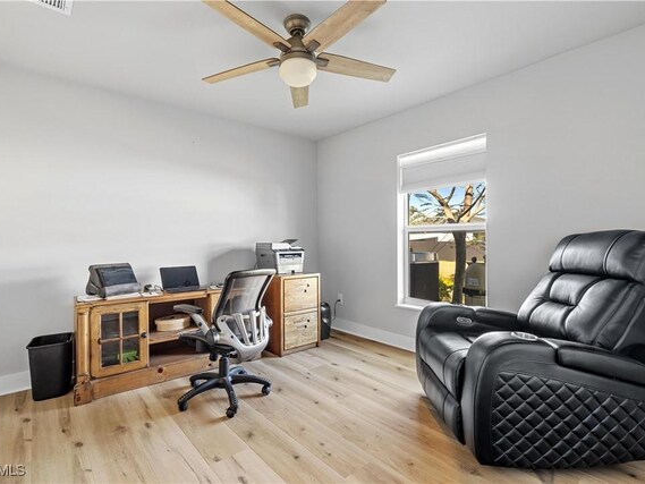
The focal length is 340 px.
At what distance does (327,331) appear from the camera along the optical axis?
3.83 meters

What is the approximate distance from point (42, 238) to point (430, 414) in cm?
310

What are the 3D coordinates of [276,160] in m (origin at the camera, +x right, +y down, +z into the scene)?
(-0.57, -0.98, 4.06)

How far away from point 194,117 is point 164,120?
307 millimetres

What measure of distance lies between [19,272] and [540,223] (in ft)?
12.9

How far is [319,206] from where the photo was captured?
4.47 metres

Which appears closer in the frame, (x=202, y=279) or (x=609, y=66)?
(x=609, y=66)

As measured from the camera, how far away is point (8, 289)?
243cm

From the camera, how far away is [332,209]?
4.28 meters

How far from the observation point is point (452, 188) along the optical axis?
327 centimetres

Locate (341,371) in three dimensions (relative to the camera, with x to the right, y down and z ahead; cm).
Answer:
(16, 110, 290)

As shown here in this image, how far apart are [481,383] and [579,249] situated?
1113 mm

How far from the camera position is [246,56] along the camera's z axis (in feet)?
7.90

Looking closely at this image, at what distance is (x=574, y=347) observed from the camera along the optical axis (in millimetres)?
1600

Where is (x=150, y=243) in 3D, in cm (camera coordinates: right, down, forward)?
(-160, 1, 309)

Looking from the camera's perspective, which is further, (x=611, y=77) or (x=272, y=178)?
(x=272, y=178)

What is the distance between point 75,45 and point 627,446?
3.83 meters

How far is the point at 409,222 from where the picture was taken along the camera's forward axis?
362 cm

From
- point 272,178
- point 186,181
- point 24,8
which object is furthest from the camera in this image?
point 272,178

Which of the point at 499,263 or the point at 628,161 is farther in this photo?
the point at 499,263

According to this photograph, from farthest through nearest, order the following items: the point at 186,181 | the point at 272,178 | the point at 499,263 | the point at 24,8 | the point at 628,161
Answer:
the point at 272,178 → the point at 186,181 → the point at 499,263 → the point at 628,161 → the point at 24,8

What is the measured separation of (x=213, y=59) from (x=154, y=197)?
4.56 ft

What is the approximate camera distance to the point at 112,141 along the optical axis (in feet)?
9.54
